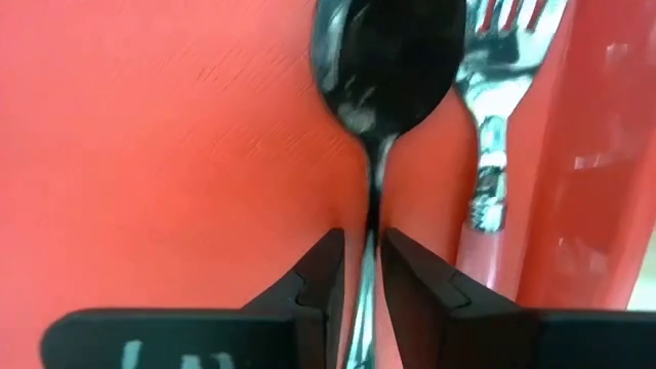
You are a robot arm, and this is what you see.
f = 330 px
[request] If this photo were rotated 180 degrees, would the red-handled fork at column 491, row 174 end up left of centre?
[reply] Yes
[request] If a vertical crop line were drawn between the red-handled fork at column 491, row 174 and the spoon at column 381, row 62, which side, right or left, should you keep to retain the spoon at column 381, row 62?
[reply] Left
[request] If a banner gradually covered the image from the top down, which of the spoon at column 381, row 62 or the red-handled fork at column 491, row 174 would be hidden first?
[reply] The spoon
